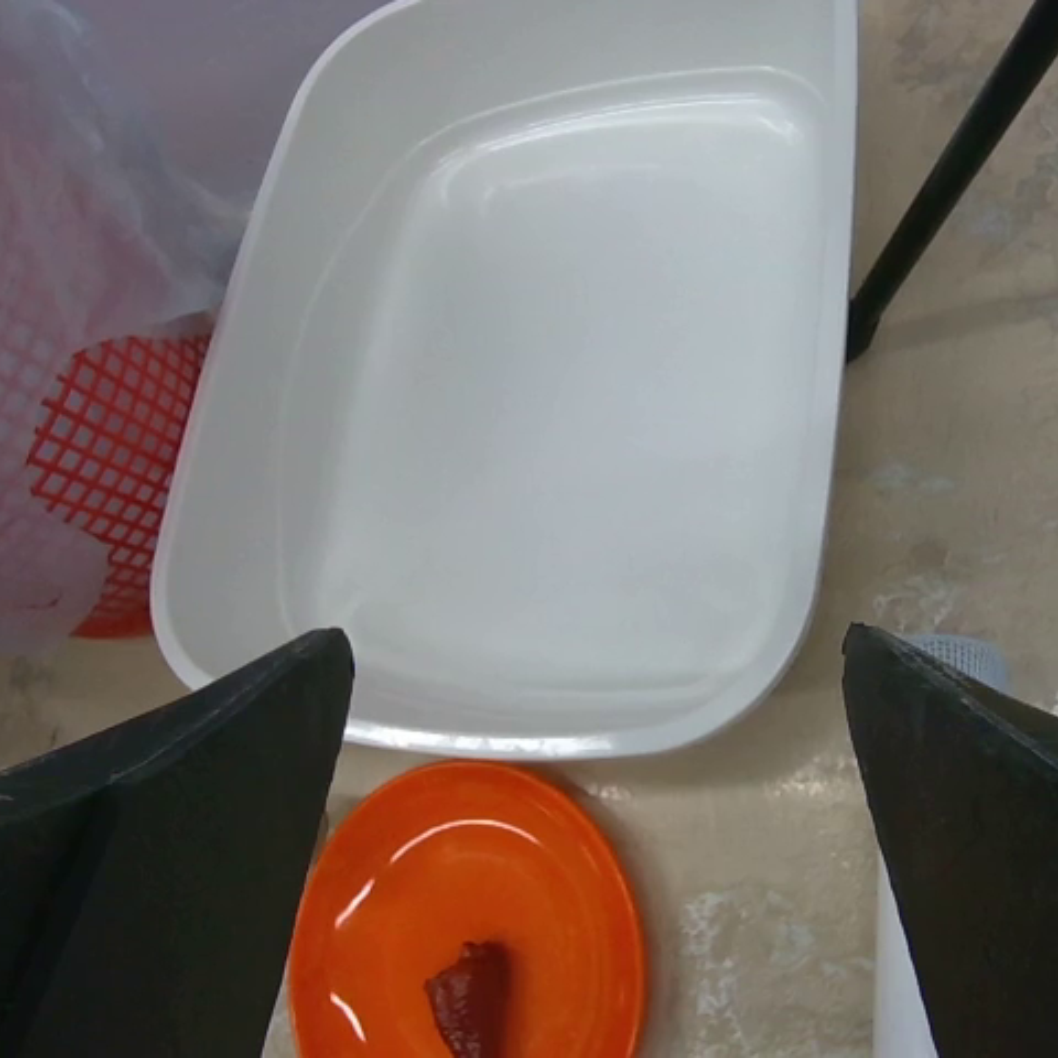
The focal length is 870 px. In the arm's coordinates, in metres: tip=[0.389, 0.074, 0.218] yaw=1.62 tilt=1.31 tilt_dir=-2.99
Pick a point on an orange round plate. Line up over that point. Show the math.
Orange round plate: pixel (466, 849)
Where the gripper would land: (795, 791)
Error right in the picture ≈ -0.131 m
Error up in the picture ≈ -0.018 m
Picture right, in the arm's axes = (cos(yaw), sin(yaw)) = (cos(1.62), sin(1.62)) = (-0.049, 0.999)
Picture up, in the arm's axes = (-sin(yaw), cos(yaw)) = (-0.999, -0.049)
Move = error right × picture right + error up × picture up = -0.131 × (-0.049, 0.999) + (-0.018) × (-0.999, -0.049) = (0.024, -0.130) m
New position = tip + move = (0.389, 0.074) + (0.024, -0.130) = (0.413, -0.056) m
Distance to move = √(0.024² + (-0.130)²) = 0.132 m
Lined up already (within 0.02 m)? 0.132 ≥ 0.02, so no
